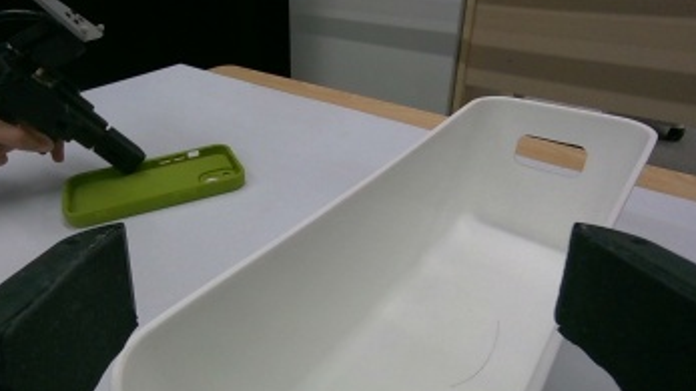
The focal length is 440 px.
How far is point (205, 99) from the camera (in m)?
0.592
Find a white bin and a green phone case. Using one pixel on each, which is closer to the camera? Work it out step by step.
White bin: at (372, 339), depth ≈ 23.8 cm
Green phone case: at (187, 175), depth ≈ 40.3 cm
Depths: 23.8 < 40.3
Answer: white bin
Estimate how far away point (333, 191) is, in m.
0.372
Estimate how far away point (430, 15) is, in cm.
142.2
